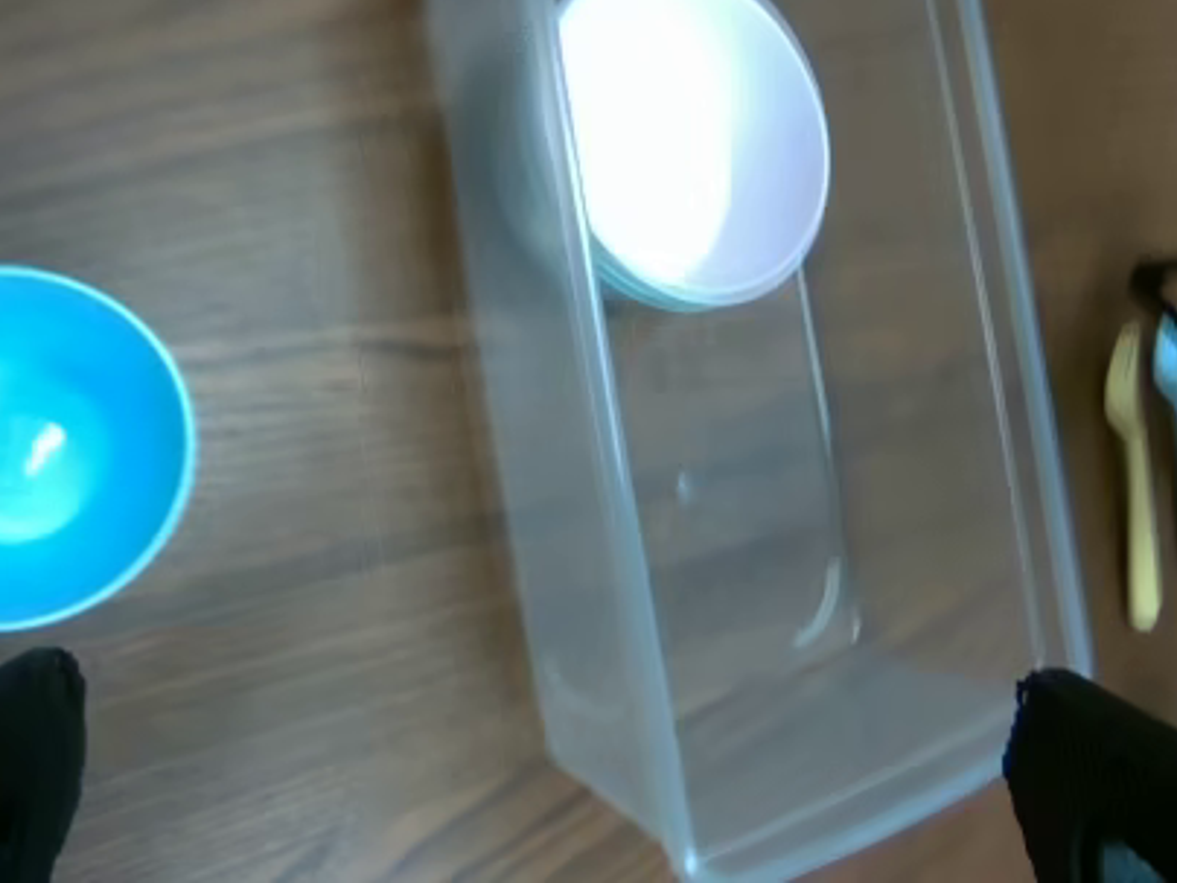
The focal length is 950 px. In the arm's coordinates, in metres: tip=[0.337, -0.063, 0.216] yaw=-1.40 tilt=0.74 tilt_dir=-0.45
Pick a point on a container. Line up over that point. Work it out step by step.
Container: at (788, 502)
Going straight down, the gripper lands at: (200, 547)
Gap right in the image ≈ 0.239 m
Gap up in the image ≈ 0.015 m
Image right, in the arm's axes = (cos(yaw), sin(yaw)) = (cos(-1.40), sin(-1.40)) = (0.170, -0.985)
Image up, in the arm's axes = (-sin(yaw), cos(yaw)) = (0.985, 0.170)
Move = gap right * image right + gap up * image up = 0.239 * (0.170, -0.985) + 0.015 * (0.985, 0.170) = (0.055, -0.233) m
Target = tip + move = (0.337, -0.063) + (0.055, -0.233) = (0.392, -0.296) m
Distance to move = sqrt(0.055^2 + (-0.233)^2) = 0.239 m
Already lined up (within 0.02 m)? 0.239 >= 0.02, so no
